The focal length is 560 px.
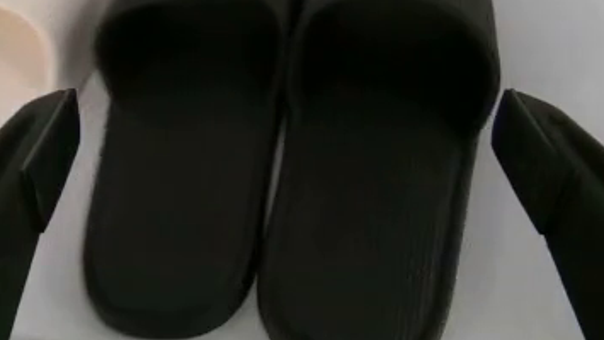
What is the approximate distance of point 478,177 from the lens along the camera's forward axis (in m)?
0.28

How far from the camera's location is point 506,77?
31.2 centimetres

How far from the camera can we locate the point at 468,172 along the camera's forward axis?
25.8 centimetres

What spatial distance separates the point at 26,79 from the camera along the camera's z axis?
316 millimetres

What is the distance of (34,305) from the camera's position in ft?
0.86

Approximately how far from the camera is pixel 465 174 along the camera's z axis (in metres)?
0.26

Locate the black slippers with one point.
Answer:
(373, 170)

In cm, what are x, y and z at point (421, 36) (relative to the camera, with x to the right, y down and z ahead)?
(5.9, -6.7, 27.9)

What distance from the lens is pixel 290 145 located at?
26.6 cm

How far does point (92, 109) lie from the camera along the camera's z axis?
30.9cm
